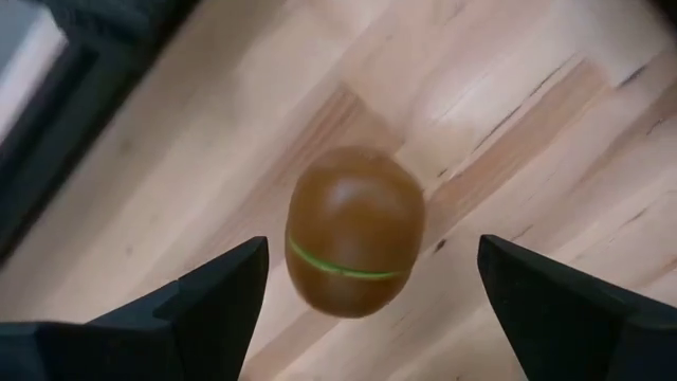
**Question:** Determine whether pixel (606, 337) or pixel (21, 217) is closer to the camera.
**Answer:** pixel (606, 337)

**Question:** how far away is pixel (566, 205) from pixel (149, 259)
A rough figure will do.
**Answer:** approximately 20 cm

**Question:** camera to pixel (149, 259) distance pls
A rough figure will do.
**Answer:** approximately 17 cm

**Question:** Work out how far pixel (21, 217) is from pixel (581, 168). A rough figure will do.
**Answer:** approximately 25 cm

**Question:** How far from the camera would you say pixel (141, 16) is? A rough figure will do.
**Answer:** approximately 11 cm

